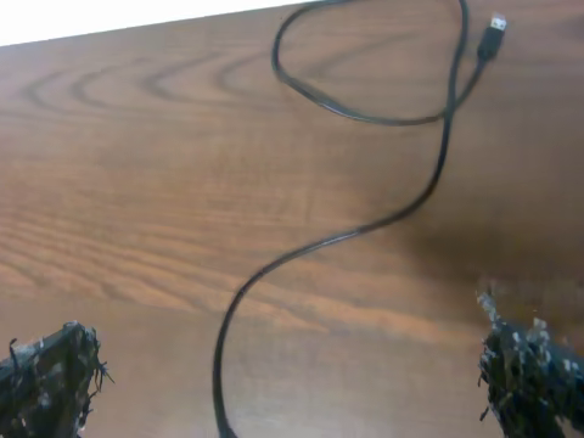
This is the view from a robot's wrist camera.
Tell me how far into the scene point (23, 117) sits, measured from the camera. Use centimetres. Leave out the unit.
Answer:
49.3
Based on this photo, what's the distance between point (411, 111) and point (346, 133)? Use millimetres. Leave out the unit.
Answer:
58
